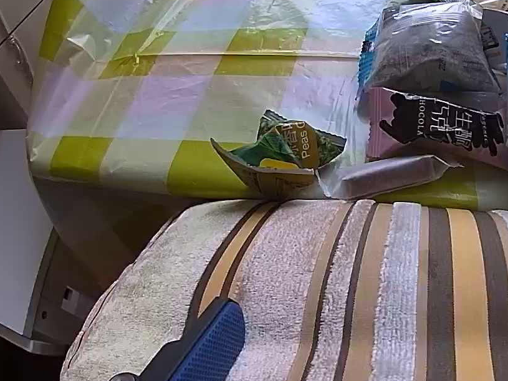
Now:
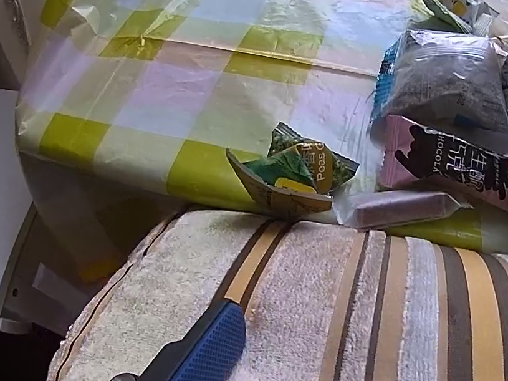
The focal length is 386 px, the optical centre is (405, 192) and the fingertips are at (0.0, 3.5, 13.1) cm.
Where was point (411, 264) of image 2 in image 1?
[392, 224]
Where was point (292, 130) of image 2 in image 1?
[279, 115]
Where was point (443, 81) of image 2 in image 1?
[420, 49]
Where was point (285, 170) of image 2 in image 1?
[267, 151]
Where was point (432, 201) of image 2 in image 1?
[420, 165]
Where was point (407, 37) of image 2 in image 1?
[385, 14]
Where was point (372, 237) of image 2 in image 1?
[358, 205]
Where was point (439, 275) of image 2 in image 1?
[422, 232]
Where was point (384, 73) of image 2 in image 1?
[365, 52]
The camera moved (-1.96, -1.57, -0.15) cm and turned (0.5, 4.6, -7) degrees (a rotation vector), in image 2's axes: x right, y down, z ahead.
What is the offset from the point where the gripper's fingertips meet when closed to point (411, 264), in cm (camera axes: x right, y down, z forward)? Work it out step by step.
In image 1: (392, 224)
Lens distortion: small
Without the rotation = (392, 224) rotated by (-0.5, -4.6, 7) degrees = (357, 224)
Disparity in x = 357 - 411 = -54 px
Pixels from centre = 357 - 405 = -48 px
Depth = (focal length * move right - pixels from centre * move ahead) / disparity = (386 * (-1.96) - (-48) * (-0.15)) / (-54) = (-756.56 - 7.2) / (-54) = -763.76 / (-54) = 14.1 cm
Right of the camera = (x - centre x) * depth / focal length = (411 - 405) * 14.1 / 386 = 0.2 cm
Down from the camera = (y - centre y) * depth / focal length = (264 - 192) * 14.1 / 386 = 2.6 cm
From the fingertips = (right, down, depth) - fingertips = (0.2, 2.6, 14.1) - (0.0, 3.5, 13.1) = (0.2, -0.9, 1.0) cm
Between the fingers? maybe
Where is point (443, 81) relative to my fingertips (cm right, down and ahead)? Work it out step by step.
In image 1: (420, 49)
Lens distortion: small
Without the rotation = (420, 49) rotated by (-0.5, -4.6, 7) degrees = (406, 54)
Disparity in x = 406 - 443 = -37 px
Pixels from centre = 406 - 405 = 1 px
Depth = (focal length * move right - pixels from centre * move ahead) / disparity = (386 * (-1.96) - 1 * (-0.15)) / (-37) = (-756.56 - (-0.15)) / (-37) = -756.41 / (-37) = 20.4 cm
Right of the camera ≈ 2.1 cm
Down from the camera ≈ -6.1 cm
From the fingertips = (right, down, depth) - fingertips = (2.1, -6.1, 20.4) - (0.0, 3.5, 13.1) = (2.1, -9.6, 7.3) cm
Between the fingers? no
